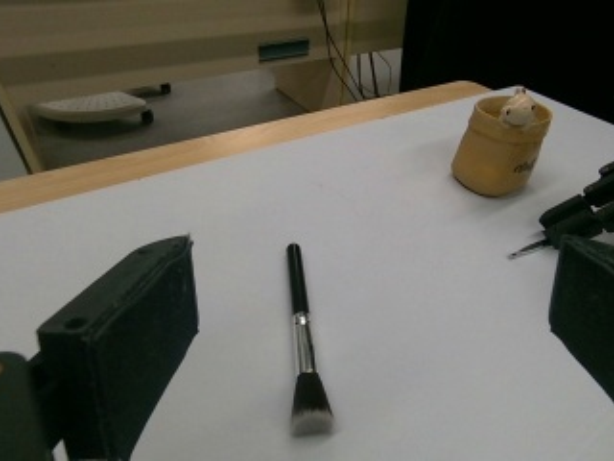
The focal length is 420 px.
### In the actual world, the spot at pixel (394, 118) is how far from the brush @ (300, 325)?
Just about 369 millimetres.

### How far off is the spot at pixel (346, 373) from the spot at pixel (94, 179)?
350 millimetres or so.

### Checking: how far is the brush @ (300, 325) from my camera right now?
It's 271 millimetres away.

### When you look at this picture and think about how far things are from the camera, which would you say is nearer, the spot at pixel (363, 312) or the spot at pixel (561, 171)?
The closer one is the spot at pixel (363, 312).

### From where the camera stands, is the spot at pixel (94, 179) or the spot at pixel (252, 24) closer?
The spot at pixel (94, 179) is in front.

### Tell me which of the spot at pixel (426, 440) and the spot at pixel (394, 118) sits nearer to the lens.
the spot at pixel (426, 440)

